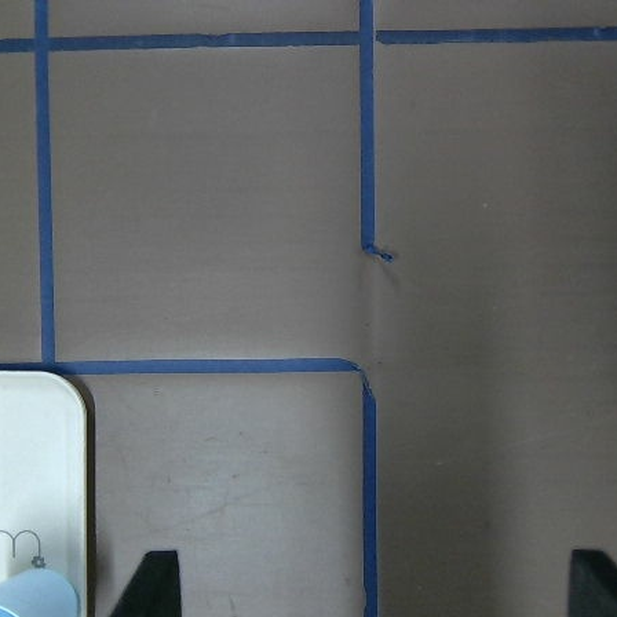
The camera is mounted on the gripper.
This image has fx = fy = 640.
* **the cup seen at [29, 609] in-plane TCP correction:** Left 211mm; down 151mm
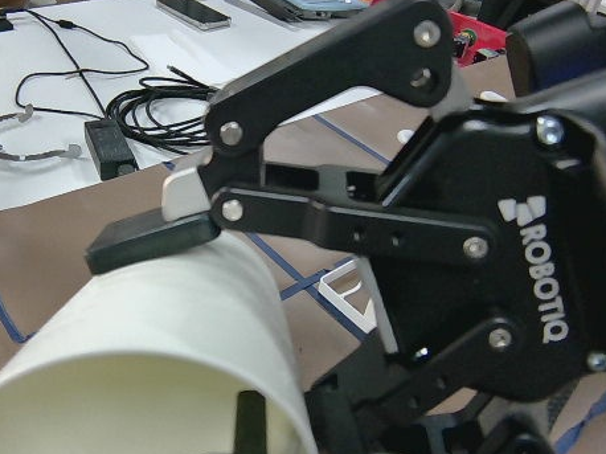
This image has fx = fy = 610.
* **the cup seen at [121, 391] in-plane TCP correction:** Left 51mm; up 3mm
